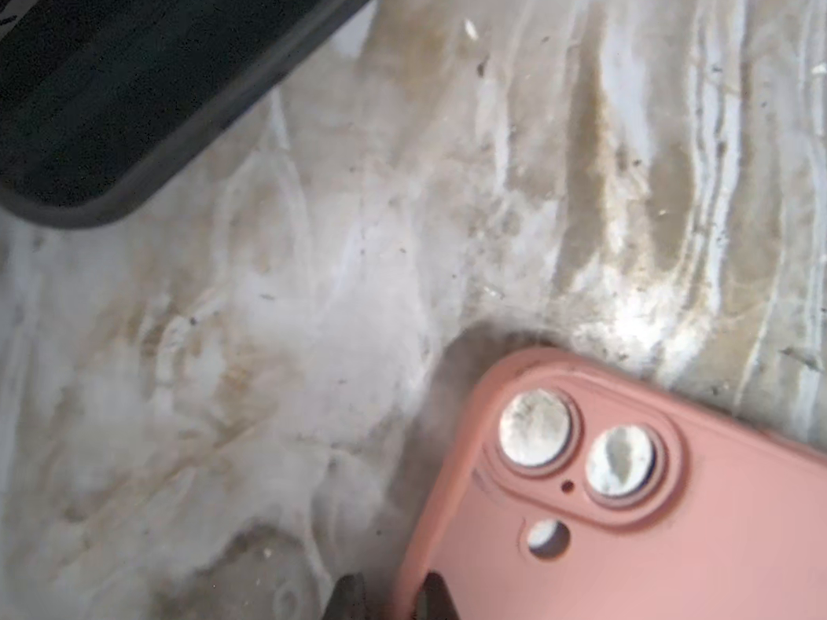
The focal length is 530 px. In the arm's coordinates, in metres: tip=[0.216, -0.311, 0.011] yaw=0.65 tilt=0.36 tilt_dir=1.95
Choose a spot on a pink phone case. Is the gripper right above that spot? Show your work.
Pink phone case: pixel (769, 606)
Spot straight below the gripper: (388, 606)
Offset right in the picture: about 0.073 m
Offset up in the picture: about -0.004 m
Picture right, in the arm's axes = (cos(yaw), sin(yaw)) = (cos(0.65), sin(0.65)) = (0.796, 0.605)
Picture up, in the arm's axes = (-sin(yaw), cos(yaw)) = (-0.605, 0.796)
Move = offset right * picture right + offset up * picture up = 0.073 * (0.796, 0.605) + (-0.004) * (-0.605, 0.796) = (0.061, 0.041) m
Target = tip + move = (0.216, -0.311) + (0.061, 0.041) = (0.277, -0.270) m
Length of the move = sqrt(0.061^2 + 0.041^2) = 0.073 m
Lined up (within 0.02 m)? 0.073 >= 0.02, so no
